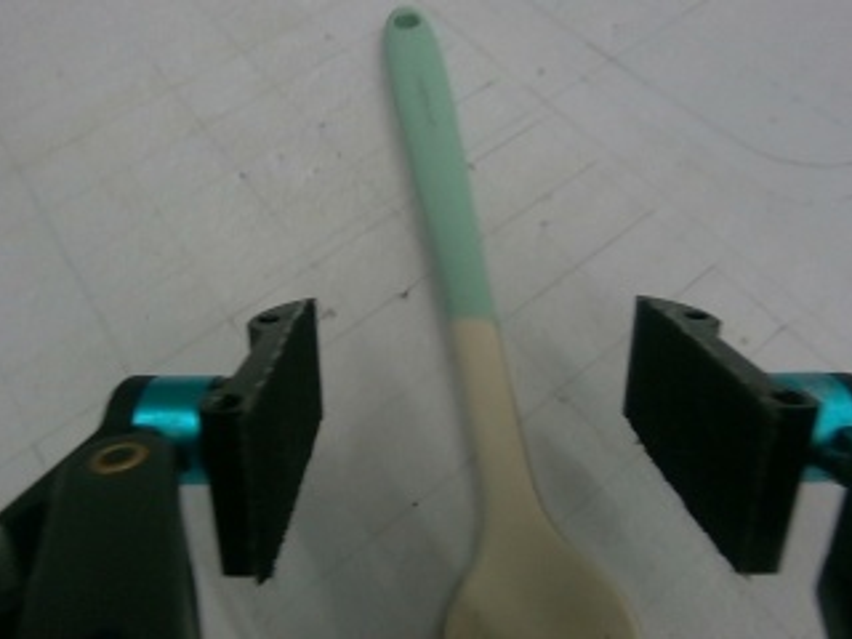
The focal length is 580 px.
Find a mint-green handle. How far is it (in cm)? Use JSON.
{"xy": [416, 73], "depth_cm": 16.5}
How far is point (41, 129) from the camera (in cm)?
16.4
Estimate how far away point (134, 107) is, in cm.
16.6
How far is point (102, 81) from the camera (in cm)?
17.2
